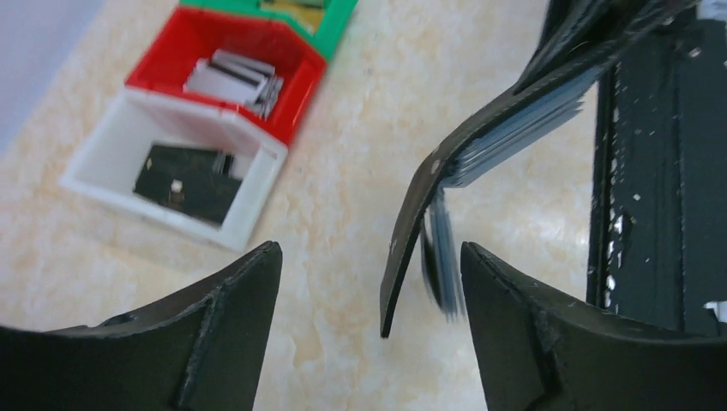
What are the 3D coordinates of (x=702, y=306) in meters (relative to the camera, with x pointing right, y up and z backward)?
(0.292, -0.088, -0.321)

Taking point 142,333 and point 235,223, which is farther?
point 235,223

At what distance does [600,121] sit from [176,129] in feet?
1.548

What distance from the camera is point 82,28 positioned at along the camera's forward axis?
545 mm

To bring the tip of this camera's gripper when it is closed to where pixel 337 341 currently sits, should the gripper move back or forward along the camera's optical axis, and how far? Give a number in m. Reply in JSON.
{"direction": "forward", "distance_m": 0.199}

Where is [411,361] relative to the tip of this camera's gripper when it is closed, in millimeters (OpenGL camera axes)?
(38, -123, -186)

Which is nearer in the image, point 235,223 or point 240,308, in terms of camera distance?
point 240,308

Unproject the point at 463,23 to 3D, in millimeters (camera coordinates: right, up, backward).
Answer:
(120, 234, -473)

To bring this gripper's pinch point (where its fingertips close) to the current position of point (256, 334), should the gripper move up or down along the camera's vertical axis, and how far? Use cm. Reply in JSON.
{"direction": "down", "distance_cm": 2.3}

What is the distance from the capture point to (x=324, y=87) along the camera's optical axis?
0.458 meters

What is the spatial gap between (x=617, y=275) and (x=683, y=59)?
0.268 metres

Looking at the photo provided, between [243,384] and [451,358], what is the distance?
264 mm

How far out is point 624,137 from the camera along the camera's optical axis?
39.0cm

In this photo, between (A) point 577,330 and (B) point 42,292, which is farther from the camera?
(B) point 42,292

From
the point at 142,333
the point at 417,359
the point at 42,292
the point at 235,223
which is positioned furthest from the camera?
the point at 42,292

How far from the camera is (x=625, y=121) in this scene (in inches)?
15.62

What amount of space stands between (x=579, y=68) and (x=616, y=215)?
0.295 metres

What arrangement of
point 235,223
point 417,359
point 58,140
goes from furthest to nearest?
1. point 58,140
2. point 235,223
3. point 417,359

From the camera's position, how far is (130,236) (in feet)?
1.349

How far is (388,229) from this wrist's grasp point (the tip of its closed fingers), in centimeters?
23.5

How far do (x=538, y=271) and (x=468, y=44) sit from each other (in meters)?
0.288

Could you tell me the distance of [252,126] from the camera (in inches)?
14.54

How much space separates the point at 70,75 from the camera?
1.682 feet

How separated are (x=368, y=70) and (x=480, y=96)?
0.461 ft

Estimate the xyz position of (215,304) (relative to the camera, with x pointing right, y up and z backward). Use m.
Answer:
(-0.037, -0.024, -0.088)

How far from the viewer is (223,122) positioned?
0.365 m

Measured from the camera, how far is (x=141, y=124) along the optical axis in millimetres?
407
